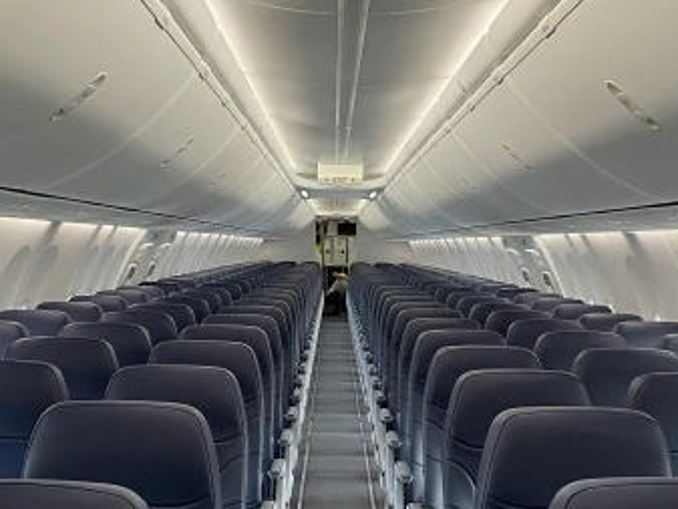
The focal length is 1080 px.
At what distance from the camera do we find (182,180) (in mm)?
11667

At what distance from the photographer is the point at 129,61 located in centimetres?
584

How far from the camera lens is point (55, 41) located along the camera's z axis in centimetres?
459

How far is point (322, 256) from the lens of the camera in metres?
38.3

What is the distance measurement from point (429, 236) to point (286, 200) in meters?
6.45

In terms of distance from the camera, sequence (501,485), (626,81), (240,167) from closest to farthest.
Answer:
(501,485), (626,81), (240,167)

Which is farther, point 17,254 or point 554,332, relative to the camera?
point 17,254

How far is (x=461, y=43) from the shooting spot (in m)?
8.63

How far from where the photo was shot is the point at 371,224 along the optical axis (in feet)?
118

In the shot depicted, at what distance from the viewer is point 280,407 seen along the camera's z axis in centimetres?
776

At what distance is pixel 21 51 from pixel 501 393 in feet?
7.74

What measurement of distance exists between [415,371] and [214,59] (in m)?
2.61

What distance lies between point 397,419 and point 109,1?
14.3 feet

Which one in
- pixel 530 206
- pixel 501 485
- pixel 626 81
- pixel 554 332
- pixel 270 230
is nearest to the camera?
pixel 501 485

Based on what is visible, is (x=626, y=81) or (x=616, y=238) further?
(x=616, y=238)

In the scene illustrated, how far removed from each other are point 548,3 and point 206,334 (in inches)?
122

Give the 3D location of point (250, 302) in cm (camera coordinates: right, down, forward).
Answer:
(-93, 51, 1127)

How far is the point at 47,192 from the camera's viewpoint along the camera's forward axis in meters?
8.60

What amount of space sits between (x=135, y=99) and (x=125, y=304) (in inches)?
215

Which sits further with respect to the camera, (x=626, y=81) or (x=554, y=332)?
(x=554, y=332)

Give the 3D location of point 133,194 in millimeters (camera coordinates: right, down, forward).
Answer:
(-2053, -592, 10889)

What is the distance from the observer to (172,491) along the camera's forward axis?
3193 mm

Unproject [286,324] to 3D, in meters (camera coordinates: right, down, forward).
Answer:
(-0.51, 0.68, 10.41)
